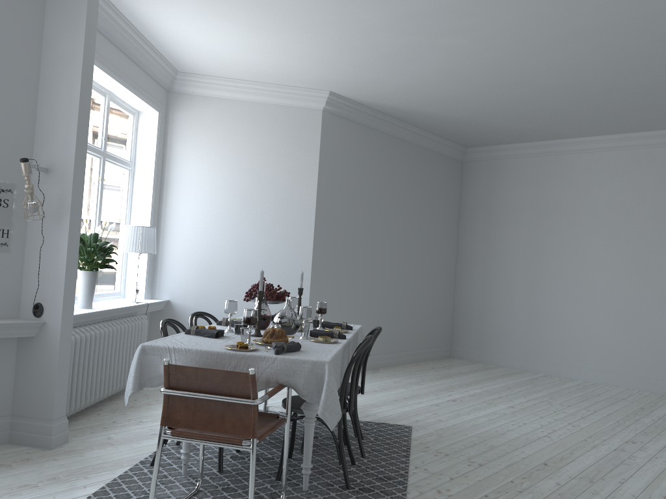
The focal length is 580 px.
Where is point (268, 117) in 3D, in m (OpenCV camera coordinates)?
(-0.74, -1.52, 6.65)

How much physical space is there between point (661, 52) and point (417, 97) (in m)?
2.53

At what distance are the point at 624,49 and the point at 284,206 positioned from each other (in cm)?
372

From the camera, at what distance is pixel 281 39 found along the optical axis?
522 cm

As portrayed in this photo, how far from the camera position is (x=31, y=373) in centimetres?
387

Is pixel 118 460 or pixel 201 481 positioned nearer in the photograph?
pixel 201 481

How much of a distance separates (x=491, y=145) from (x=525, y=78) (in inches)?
121

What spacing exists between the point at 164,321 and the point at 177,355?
30.8 inches

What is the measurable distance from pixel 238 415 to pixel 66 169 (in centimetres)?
222

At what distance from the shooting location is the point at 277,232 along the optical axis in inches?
262

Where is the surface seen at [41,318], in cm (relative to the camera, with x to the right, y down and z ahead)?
(-196, 46, 387)

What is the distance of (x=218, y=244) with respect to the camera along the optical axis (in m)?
6.52

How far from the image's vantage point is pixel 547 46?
4965 millimetres

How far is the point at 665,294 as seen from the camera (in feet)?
24.0

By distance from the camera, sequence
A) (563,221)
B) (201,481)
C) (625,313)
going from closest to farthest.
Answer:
(201,481) → (625,313) → (563,221)

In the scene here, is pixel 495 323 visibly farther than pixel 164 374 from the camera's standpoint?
Yes

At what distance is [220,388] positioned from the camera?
2.74 meters

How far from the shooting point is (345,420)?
151 inches

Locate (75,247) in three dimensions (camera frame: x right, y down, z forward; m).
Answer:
(-1.76, -0.02, 3.94)

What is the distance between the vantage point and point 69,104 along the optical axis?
3.90 meters

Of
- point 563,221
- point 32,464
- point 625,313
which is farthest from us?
point 563,221

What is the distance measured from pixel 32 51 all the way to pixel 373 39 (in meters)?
2.72
